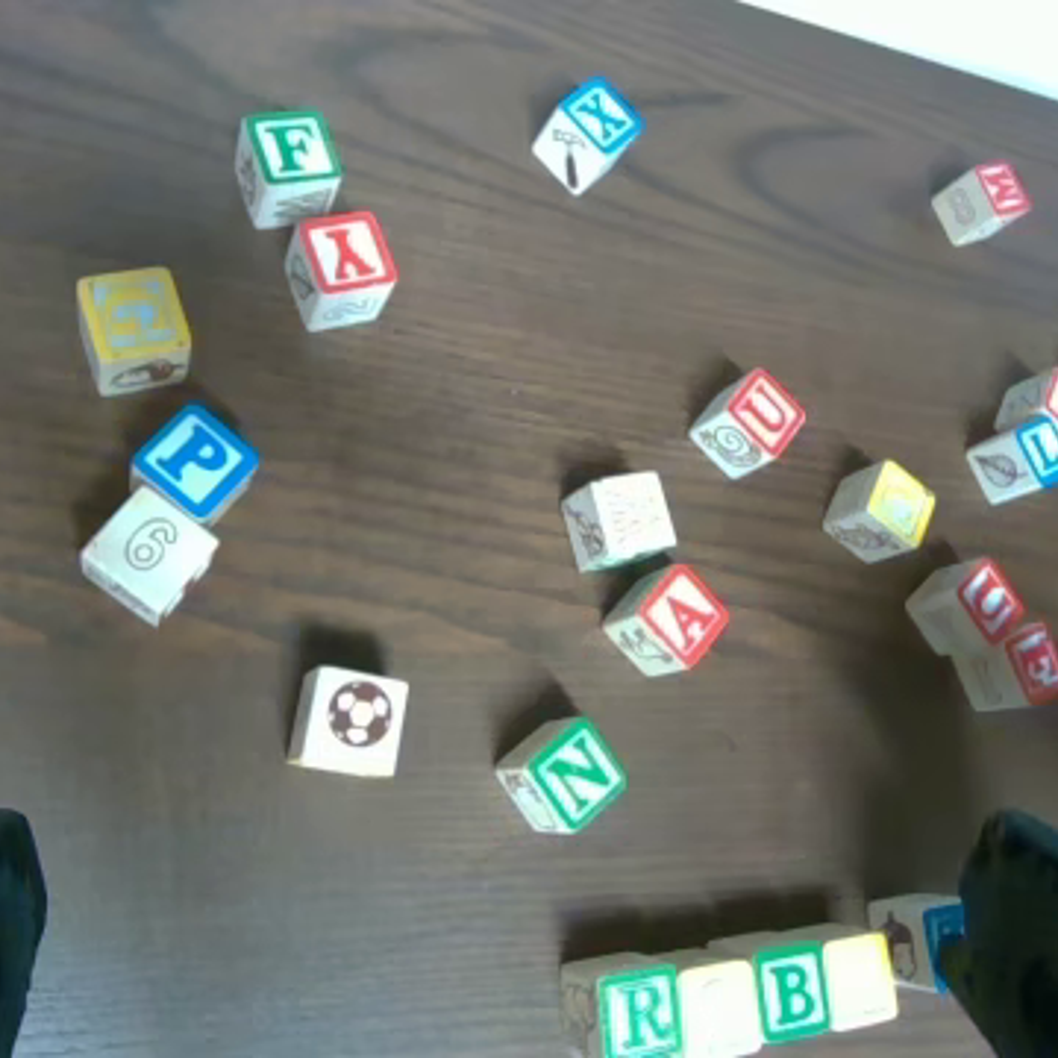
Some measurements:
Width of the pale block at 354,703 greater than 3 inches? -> no
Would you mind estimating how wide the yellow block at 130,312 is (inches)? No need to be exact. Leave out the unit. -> 1
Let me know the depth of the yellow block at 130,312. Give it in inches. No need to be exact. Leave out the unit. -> 12
